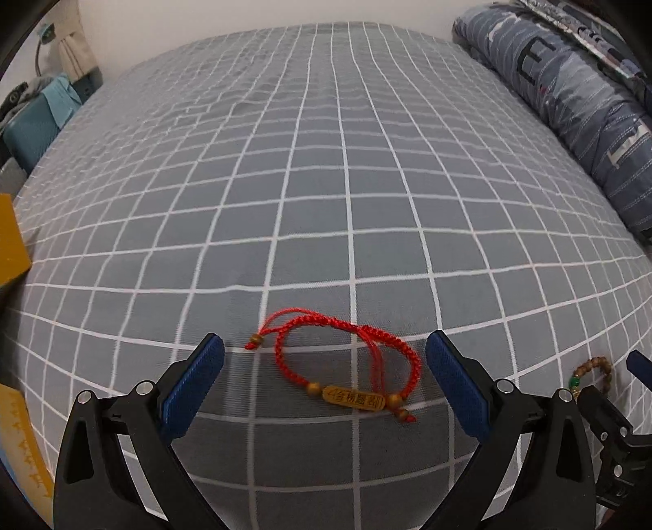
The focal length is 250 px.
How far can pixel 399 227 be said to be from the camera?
0.166 metres

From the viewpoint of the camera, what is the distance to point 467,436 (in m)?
0.092

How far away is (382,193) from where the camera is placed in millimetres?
185

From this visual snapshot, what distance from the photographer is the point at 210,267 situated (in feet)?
0.488

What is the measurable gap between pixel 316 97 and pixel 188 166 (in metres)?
0.211

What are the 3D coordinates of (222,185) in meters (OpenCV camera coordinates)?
(-0.087, -0.070, 0.194)

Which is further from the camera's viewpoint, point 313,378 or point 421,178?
point 421,178

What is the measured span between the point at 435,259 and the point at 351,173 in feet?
0.333

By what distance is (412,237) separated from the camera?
0.528 ft

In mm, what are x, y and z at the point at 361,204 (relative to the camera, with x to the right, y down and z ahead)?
(27, -46, 178)

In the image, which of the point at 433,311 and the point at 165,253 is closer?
the point at 433,311

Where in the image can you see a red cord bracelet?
(346, 363)

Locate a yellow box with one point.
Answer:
(12, 245)

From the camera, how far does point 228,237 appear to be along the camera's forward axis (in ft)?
0.533

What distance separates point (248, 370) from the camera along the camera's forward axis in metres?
0.114

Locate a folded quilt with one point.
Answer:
(571, 102)

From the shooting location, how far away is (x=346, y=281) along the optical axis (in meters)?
0.143

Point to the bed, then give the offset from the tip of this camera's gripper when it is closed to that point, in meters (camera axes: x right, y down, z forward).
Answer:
(326, 163), offset (0.003, -0.126, 0.077)

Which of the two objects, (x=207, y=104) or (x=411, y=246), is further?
(x=207, y=104)

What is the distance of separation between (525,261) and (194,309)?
0.237 meters

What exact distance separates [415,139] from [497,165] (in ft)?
0.348
